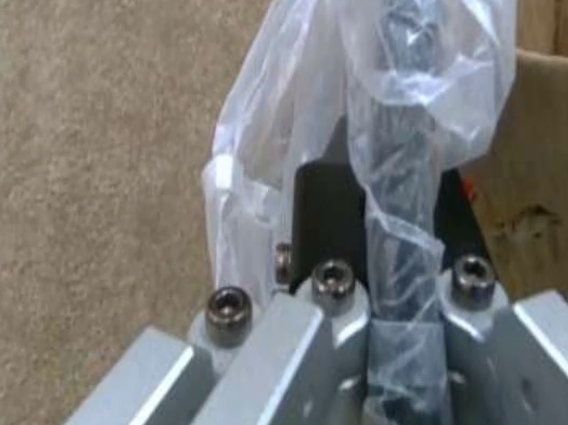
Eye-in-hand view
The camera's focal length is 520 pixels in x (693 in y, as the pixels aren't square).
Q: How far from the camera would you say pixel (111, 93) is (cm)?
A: 39.6 centimeters, roughly.
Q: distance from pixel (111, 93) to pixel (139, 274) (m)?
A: Close to 0.107 meters.
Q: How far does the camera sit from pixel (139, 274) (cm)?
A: Its depth is about 36.7 centimeters.
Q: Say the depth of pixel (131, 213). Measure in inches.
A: Approximately 14.8 inches.
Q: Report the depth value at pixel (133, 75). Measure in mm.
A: It's about 401 millimeters away.
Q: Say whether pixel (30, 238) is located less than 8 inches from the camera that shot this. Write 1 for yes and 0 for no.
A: 0
